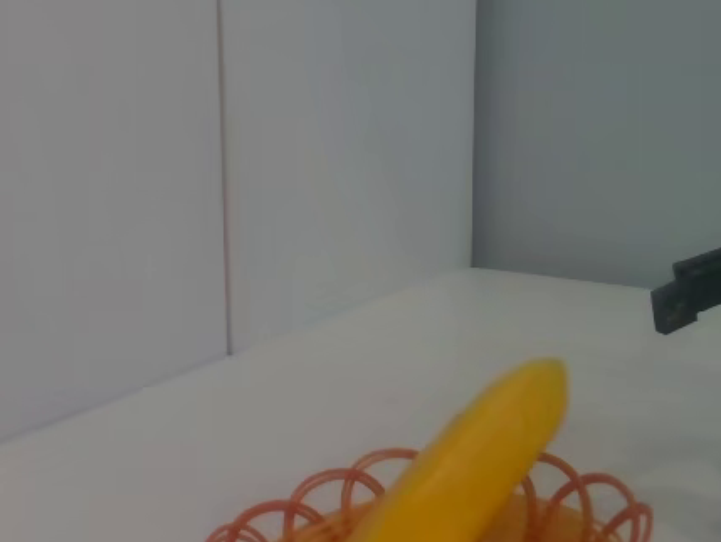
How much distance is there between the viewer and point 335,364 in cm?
68.7

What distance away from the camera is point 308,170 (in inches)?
29.90

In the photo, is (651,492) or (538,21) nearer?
(651,492)

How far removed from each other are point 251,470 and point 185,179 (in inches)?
8.42

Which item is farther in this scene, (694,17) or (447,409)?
(694,17)

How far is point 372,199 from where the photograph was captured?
2.762 feet

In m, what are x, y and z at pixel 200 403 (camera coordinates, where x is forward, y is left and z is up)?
(0.611, 0.096, -0.079)

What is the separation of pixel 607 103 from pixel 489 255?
0.184 metres

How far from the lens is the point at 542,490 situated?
0.491 meters

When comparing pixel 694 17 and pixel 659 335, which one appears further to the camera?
pixel 694 17

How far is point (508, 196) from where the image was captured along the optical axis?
1002mm

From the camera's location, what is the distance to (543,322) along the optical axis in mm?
793

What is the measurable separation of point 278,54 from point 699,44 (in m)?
0.390

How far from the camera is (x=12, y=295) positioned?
0.537 metres

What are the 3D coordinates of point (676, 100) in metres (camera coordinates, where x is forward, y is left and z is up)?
(0.911, -0.272, 0.148)

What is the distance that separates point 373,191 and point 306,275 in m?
0.111

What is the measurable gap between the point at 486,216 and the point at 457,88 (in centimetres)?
13.6

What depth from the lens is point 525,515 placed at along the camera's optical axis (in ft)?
1.312

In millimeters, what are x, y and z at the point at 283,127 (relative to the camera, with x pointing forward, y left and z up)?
(727, 55, 103)

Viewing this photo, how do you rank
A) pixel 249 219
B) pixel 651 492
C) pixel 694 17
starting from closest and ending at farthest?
1. pixel 651 492
2. pixel 249 219
3. pixel 694 17

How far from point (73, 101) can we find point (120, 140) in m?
0.042

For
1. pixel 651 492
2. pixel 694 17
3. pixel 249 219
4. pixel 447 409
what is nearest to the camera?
pixel 651 492

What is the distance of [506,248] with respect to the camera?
101.3 cm
